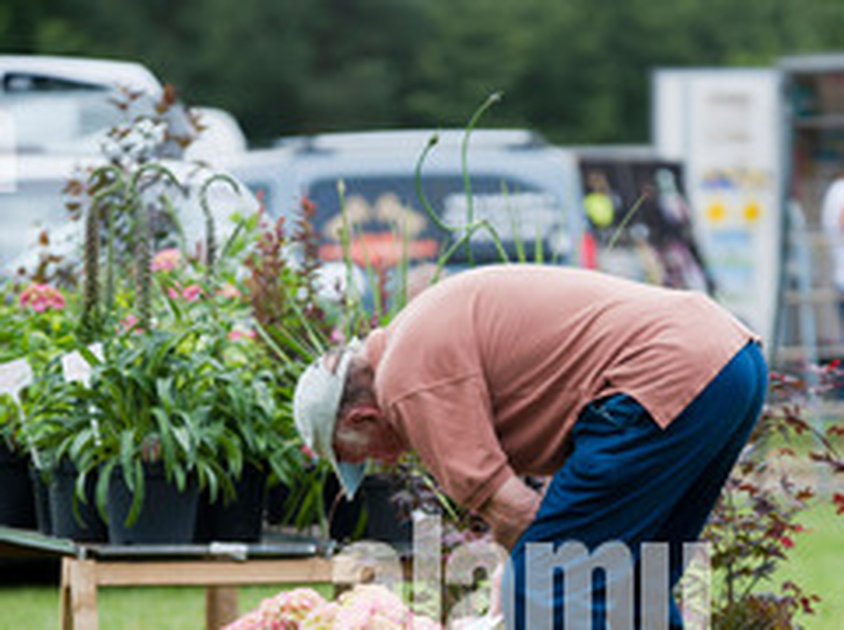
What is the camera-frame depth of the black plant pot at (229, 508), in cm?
1257.8
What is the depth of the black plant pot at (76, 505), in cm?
1251.6
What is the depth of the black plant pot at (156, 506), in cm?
1224.2
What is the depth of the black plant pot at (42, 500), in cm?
1305.5
